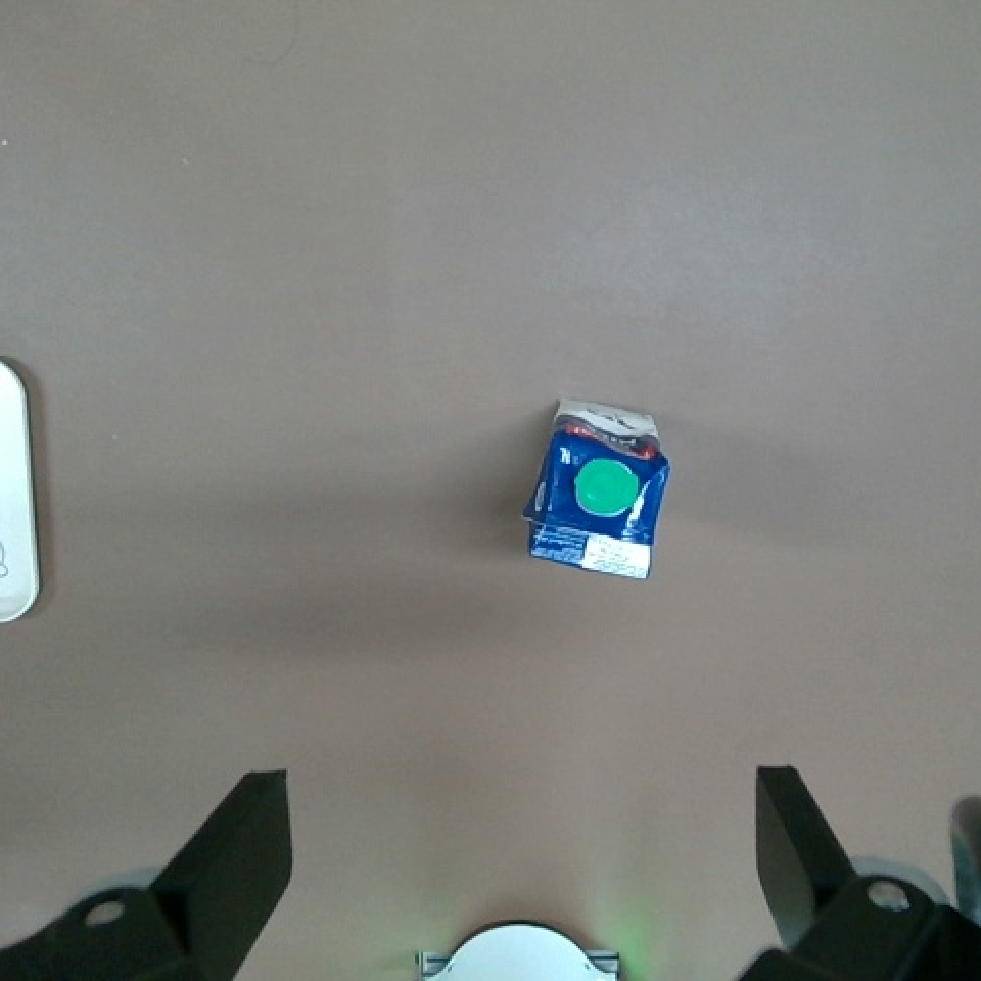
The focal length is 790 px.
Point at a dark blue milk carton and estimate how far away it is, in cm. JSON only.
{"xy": [595, 505], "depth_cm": 44.3}
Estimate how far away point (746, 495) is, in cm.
64.8
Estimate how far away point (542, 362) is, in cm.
62.6
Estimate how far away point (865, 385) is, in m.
0.632
